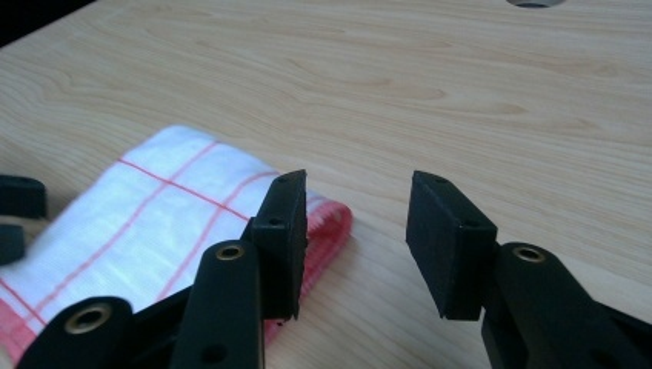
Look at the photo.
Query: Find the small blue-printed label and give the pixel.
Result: No small blue-printed label in this image
